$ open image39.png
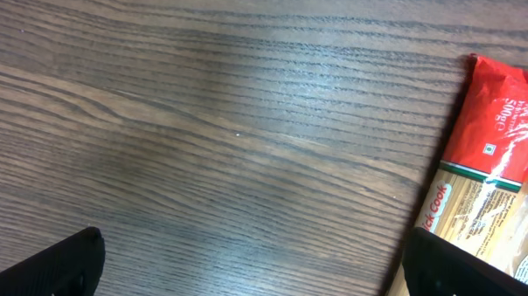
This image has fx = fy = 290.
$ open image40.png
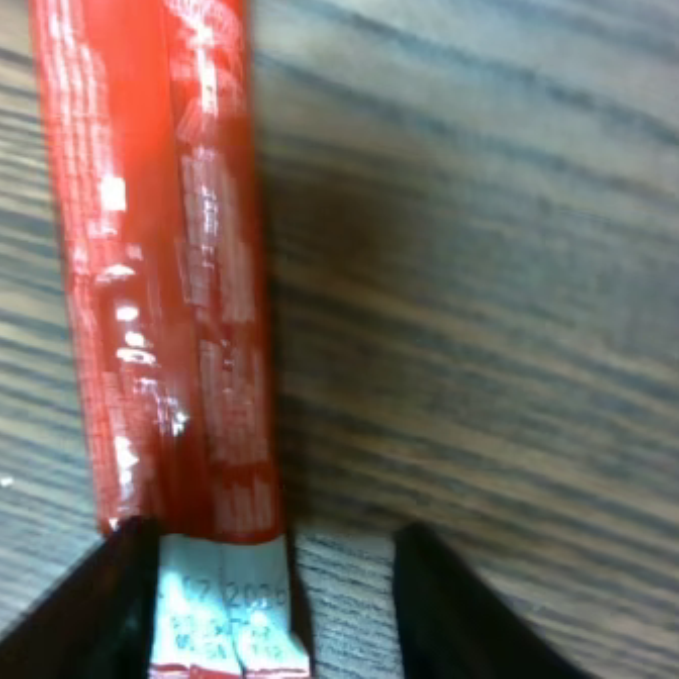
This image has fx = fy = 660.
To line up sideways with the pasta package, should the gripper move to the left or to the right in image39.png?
Right

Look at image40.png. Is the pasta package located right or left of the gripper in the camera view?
Left

